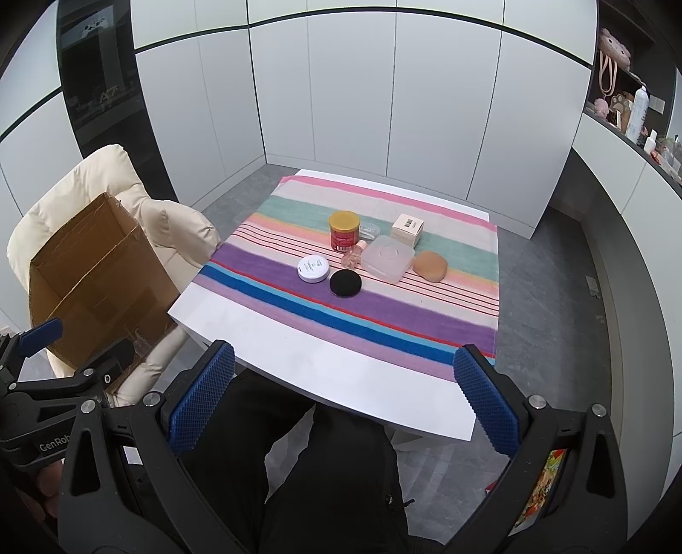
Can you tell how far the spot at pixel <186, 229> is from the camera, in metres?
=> 0.493 m
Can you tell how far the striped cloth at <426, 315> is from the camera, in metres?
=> 0.405 m
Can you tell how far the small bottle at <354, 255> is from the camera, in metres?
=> 0.477 m
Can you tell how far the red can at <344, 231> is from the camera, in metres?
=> 0.456 m
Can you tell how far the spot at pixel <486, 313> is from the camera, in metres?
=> 0.403 m
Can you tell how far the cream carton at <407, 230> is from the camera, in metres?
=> 0.476 m
